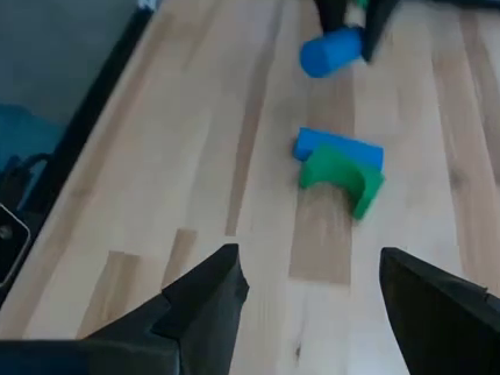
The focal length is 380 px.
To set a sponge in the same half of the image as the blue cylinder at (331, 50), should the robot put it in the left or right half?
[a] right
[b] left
a
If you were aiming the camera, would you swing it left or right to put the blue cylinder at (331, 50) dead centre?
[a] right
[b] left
a
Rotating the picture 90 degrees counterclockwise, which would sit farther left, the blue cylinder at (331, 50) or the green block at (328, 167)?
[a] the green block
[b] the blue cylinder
b
